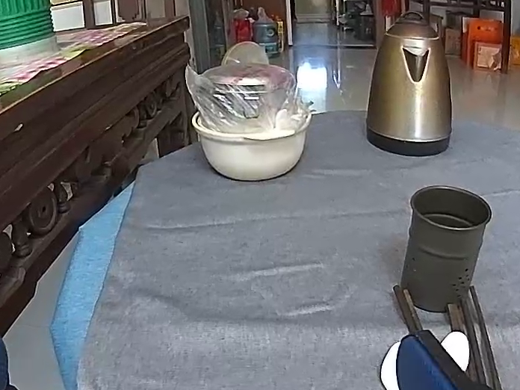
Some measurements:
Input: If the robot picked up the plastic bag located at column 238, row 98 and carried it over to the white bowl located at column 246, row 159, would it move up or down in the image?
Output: Down.
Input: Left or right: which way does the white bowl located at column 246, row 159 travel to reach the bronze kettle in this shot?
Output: Right.
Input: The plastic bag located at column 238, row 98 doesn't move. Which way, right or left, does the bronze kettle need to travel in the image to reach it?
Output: Left.
